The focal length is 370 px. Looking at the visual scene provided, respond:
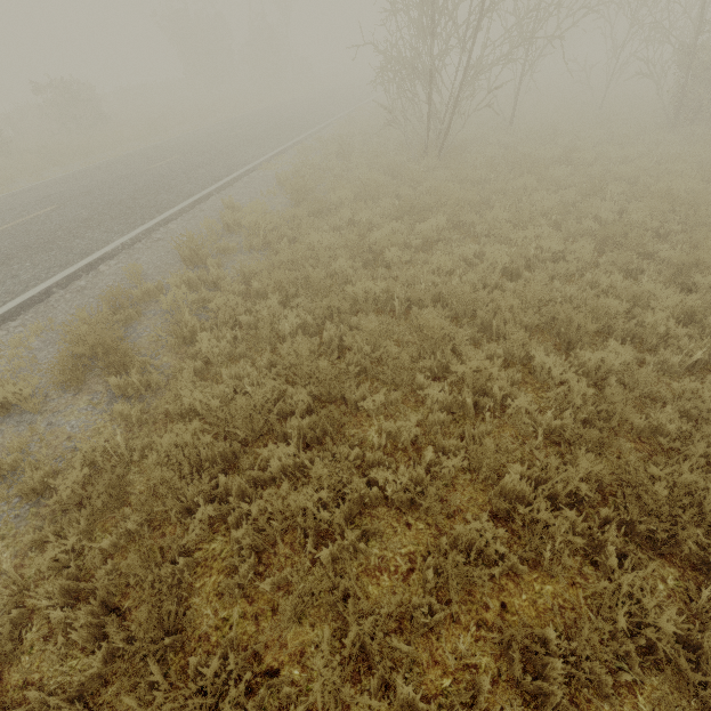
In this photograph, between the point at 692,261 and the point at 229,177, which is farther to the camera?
the point at 229,177

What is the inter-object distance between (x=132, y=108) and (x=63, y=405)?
3466 centimetres

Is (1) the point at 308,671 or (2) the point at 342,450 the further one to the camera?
(2) the point at 342,450

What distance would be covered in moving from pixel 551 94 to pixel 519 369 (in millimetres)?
26316

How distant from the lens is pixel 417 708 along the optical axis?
2.52 meters

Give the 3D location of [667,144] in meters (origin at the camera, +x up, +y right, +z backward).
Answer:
(7.02, 10.36, -12.11)

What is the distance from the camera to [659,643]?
102 inches

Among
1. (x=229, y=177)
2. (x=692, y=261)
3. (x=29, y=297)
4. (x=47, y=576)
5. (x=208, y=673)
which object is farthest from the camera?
(x=229, y=177)

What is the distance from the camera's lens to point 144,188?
1140 centimetres

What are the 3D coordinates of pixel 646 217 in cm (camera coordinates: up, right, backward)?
(289, 608, -762)

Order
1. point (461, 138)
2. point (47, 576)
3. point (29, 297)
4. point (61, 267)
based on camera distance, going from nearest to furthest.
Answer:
point (47, 576), point (29, 297), point (61, 267), point (461, 138)

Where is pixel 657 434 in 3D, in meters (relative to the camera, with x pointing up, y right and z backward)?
(-0.88, 3.38, -4.10)

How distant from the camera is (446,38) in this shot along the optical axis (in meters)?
10.8

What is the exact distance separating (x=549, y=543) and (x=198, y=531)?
3.06 m

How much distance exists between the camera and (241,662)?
2.70m

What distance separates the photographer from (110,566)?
327 centimetres

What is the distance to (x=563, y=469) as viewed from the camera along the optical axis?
132 inches

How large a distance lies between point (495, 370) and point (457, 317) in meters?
1.99

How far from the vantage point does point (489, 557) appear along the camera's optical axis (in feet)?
10.4

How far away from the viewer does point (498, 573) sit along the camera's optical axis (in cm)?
307

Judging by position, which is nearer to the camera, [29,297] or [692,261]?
[692,261]

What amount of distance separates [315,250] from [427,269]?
235 centimetres

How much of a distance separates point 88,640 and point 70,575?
65 cm
